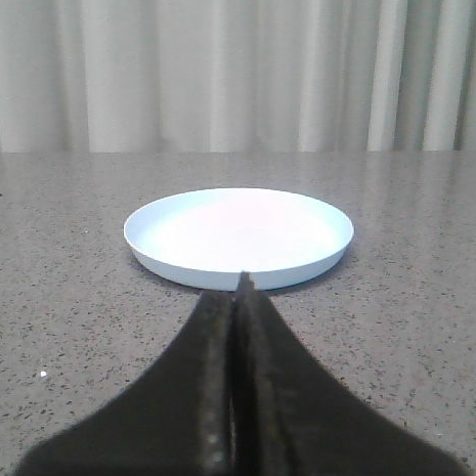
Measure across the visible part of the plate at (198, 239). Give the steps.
Actual size ≈ 17.3 cm
Opposite edges: (126, 239), (350, 239)
Size in pixels = 350 - 126 = 224 px
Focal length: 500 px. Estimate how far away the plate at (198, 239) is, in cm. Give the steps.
Depth = focal length · actual size / size in pixels = 500 · 17.3 / 224 = 38.6 cm
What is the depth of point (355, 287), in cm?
34.9
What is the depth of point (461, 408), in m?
0.235
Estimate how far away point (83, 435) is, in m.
0.062
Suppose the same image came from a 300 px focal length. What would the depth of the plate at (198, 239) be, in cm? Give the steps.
Depth = focal length · actual size / size in pixels = 300 · 17.3 / 224 = 23.2 cm
